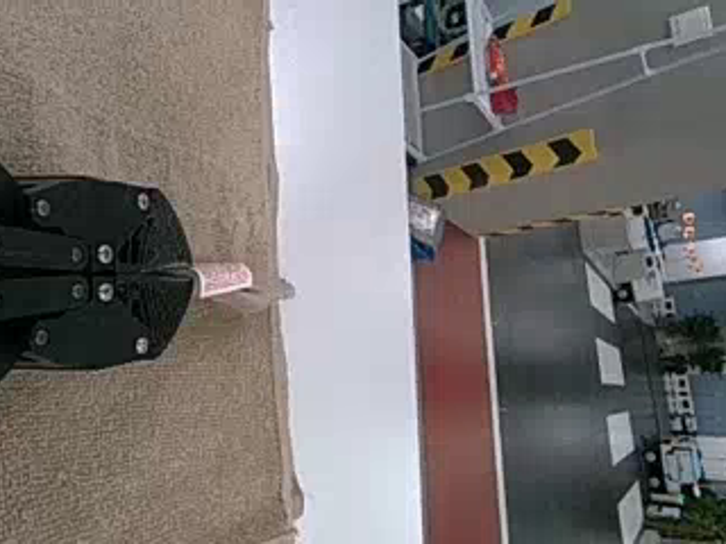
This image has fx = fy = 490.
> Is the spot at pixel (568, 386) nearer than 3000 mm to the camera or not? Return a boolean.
False
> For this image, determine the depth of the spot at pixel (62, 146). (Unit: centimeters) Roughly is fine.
Approximately 19 cm.
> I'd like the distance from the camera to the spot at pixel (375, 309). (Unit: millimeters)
375 mm, roughly.
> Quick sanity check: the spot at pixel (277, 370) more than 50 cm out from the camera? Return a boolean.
False
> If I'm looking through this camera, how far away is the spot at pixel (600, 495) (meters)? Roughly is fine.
The depth is 4.84 m.
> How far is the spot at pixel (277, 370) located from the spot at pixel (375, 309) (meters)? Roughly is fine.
Somewhere around 0.12 m.
